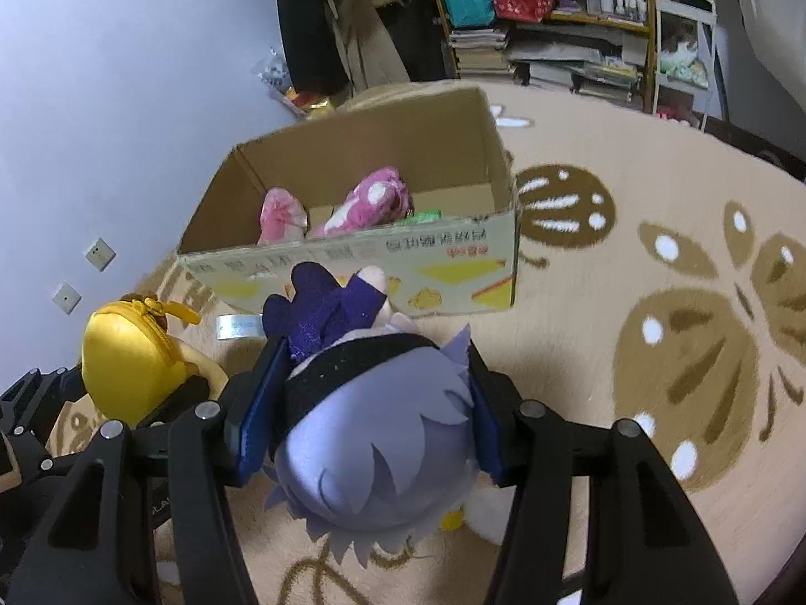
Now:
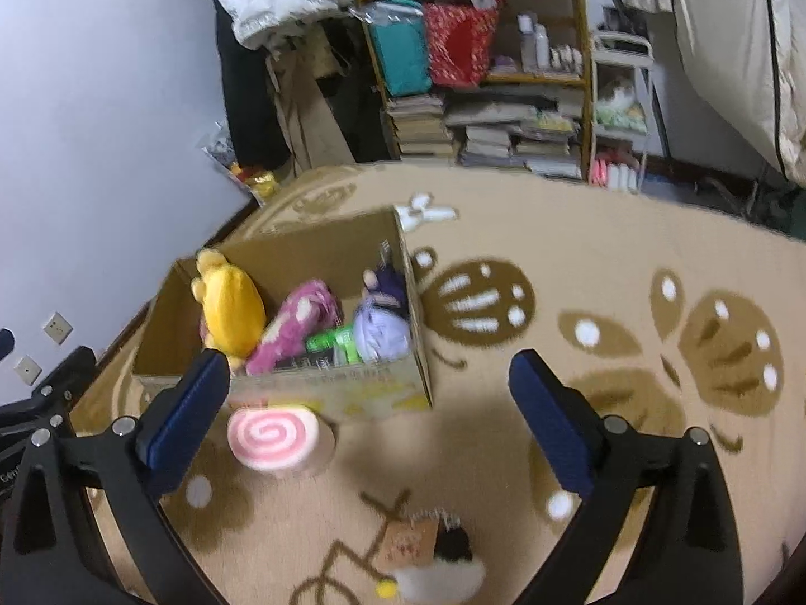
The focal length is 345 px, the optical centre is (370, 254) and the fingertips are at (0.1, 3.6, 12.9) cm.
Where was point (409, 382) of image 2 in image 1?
[501, 258]
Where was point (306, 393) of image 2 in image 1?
[383, 266]
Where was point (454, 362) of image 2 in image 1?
[535, 260]
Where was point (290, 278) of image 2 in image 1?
[360, 166]
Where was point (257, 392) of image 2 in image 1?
[325, 263]
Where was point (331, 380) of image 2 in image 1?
[416, 245]
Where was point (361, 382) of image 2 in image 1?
[450, 251]
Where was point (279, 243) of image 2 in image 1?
[352, 122]
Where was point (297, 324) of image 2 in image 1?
[368, 207]
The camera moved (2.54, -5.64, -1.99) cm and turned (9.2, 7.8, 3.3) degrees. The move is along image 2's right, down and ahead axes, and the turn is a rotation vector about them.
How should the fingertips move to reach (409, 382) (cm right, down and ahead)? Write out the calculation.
Same point in image 1: (501, 258)
Lens distortion: too large to triangulate
Estimated depth: about 22.2 cm
Right of the camera: about 2.7 cm
Down from the camera: about 8.7 cm
Offset = (right, down, depth) - fingertips = (2.7, 8.7, 22.2) - (0.1, 3.6, 12.9) = (2.6, 5.1, 9.3) cm
Would the fingertips close on that exact spot? no
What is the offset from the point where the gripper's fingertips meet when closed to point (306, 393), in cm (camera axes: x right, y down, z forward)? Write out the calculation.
Same point in image 1: (383, 266)
Lens distortion: too large to triangulate
Estimated depth: about 22.9 cm
Right of the camera: about -4.5 cm
Down from the camera: about 10.0 cm
Offset = (right, down, depth) - fingertips = (-4.5, 10.0, 22.9) - (0.1, 3.6, 12.9) = (-4.6, 6.4, 10.0) cm
Would the fingertips close on that exact spot? no
